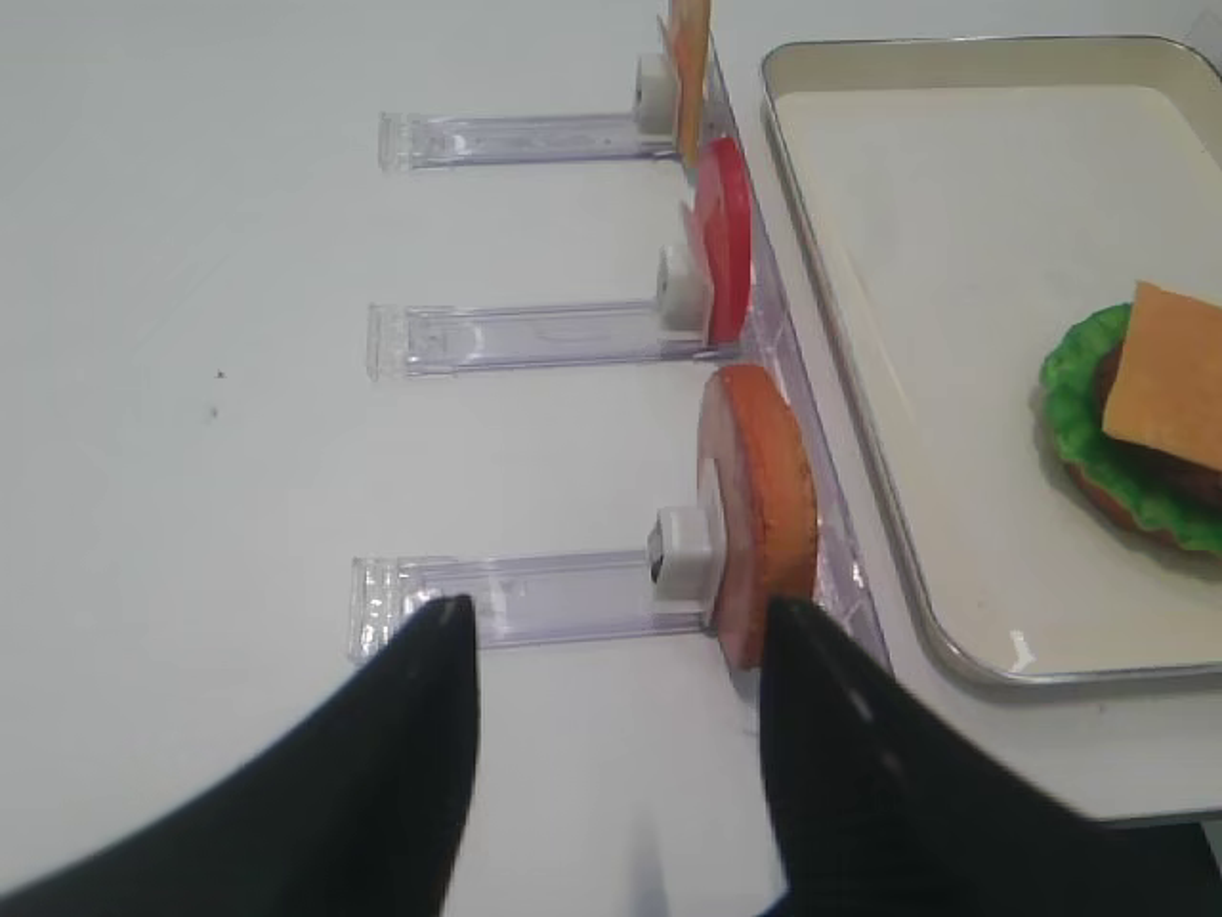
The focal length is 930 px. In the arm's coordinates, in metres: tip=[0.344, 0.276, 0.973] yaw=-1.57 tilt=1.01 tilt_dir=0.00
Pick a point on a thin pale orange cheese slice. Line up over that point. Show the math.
Thin pale orange cheese slice: at (1165, 402)
Going straight down, the gripper lands at: (617, 910)
Error right in the image ≈ 0.198 m
Error up in the image ≈ 0.153 m
Image right, in the arm's axes = (cos(yaw), sin(yaw)) = (cos(-1.57), sin(-1.57)) = (0.001, -1.000)
Image up, in the arm's axes = (-sin(yaw), cos(yaw)) = (1.000, 0.001)
Move = error right * image right + error up * image up = 0.198 * (0.001, -1.000) + 0.153 * (1.000, 0.001) = (0.153, -0.198) m
Target = tip + move = (0.344, 0.276) + (0.153, -0.198) = (0.497, 0.078) m
Length of the move = sqrt(0.153^2 + (-0.198)^2) = 0.250 m
Lined up to begin with (within 0.02 m)? 0.250 >= 0.02, so no
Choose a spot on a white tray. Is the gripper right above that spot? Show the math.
White tray: at (990, 190)
Going straight down, the gripper lands at: (617, 910)
Error right in the image ≈ 0.194 m
Error up in the image ≈ 0.326 m
Image right, in the arm's axes = (cos(yaw), sin(yaw)) = (cos(-1.57), sin(-1.57)) = (0.001, -1.000)
Image up, in the arm's axes = (-sin(yaw), cos(yaw)) = (1.000, 0.001)
Move = error right * image right + error up * image up = 0.194 * (0.001, -1.000) + 0.326 * (1.000, 0.001) = (0.326, -0.194) m
Target = tip + move = (0.344, 0.276) + (0.326, -0.194) = (0.670, 0.082) m
Length of the move = sqrt(0.326^2 + (-0.194)^2) = 0.379 m
Lined up (within 0.02 m)? 0.379 >= 0.02, so no
